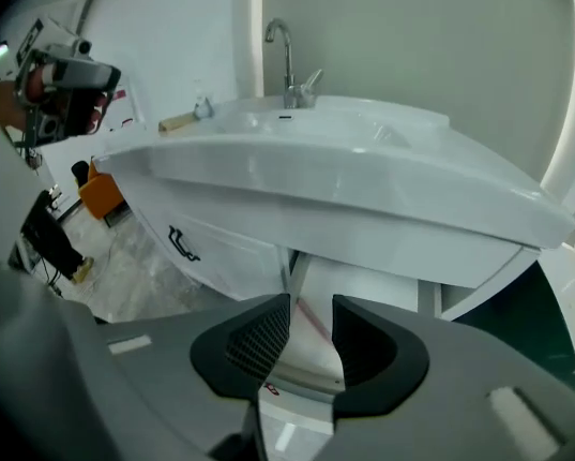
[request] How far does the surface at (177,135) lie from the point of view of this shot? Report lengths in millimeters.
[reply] 453 millimeters
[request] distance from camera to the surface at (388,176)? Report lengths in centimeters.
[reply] 10.1 centimeters
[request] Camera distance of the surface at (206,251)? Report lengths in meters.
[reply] 0.380 meters
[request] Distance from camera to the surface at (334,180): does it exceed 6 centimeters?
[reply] yes
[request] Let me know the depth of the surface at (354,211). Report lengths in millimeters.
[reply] 149 millimeters
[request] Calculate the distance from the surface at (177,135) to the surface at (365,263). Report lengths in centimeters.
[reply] 65.4 centimeters
